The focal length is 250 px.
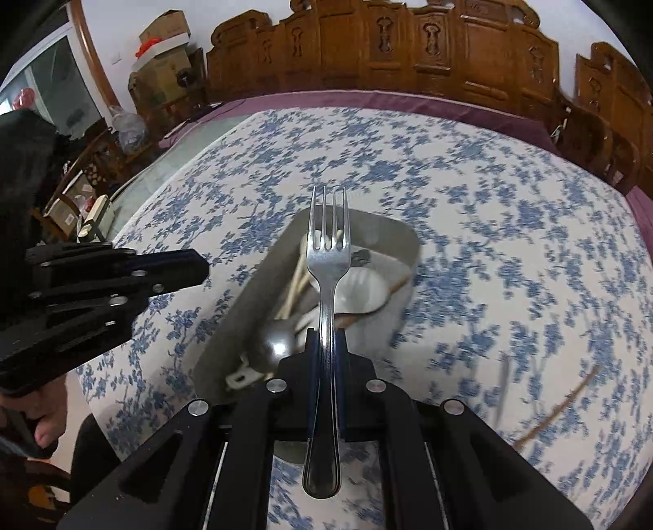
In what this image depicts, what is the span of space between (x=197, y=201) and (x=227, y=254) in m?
0.18

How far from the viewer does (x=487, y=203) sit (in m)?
0.28

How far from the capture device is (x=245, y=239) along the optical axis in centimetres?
31.6

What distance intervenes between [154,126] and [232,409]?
1.93 metres

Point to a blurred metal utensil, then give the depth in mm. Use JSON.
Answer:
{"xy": [502, 383], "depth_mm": 164}

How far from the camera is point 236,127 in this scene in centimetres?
60.3

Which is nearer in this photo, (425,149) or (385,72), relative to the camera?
(425,149)

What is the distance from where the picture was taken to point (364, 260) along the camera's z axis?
0.849ft

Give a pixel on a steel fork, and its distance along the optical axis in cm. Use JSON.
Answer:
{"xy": [328, 252], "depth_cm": 15.1}

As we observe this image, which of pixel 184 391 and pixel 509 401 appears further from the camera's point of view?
pixel 184 391

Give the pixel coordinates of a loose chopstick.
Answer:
(558, 407)

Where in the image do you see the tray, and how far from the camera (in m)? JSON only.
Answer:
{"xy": [407, 244], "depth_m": 0.222}

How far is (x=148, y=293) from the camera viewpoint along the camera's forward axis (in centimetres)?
10.5

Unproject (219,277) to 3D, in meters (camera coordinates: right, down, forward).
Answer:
(-0.128, 0.002, 0.287)

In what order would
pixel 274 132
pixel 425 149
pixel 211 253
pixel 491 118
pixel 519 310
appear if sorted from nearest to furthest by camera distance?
pixel 519 310 → pixel 211 253 → pixel 425 149 → pixel 274 132 → pixel 491 118

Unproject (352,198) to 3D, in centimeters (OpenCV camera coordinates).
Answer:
(3.7, -10.1, 32.2)

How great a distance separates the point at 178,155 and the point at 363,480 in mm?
829

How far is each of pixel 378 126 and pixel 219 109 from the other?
133.7cm

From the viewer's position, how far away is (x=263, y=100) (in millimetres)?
1133

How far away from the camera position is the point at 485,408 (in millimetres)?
157

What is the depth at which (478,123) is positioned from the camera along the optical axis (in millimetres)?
639
